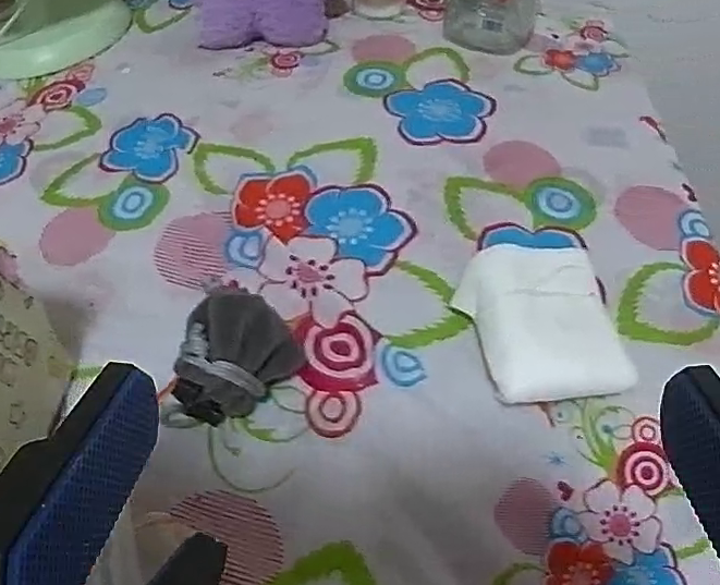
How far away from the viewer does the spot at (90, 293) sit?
Around 37.4 centimeters.
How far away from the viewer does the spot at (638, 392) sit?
Around 32.0 centimeters.
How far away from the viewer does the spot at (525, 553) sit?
Around 27.0 centimeters.
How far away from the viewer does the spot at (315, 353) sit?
Around 34.3 centimeters.
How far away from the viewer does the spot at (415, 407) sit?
Around 32.3 centimeters.
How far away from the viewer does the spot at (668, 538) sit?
Around 26.7 centimeters.
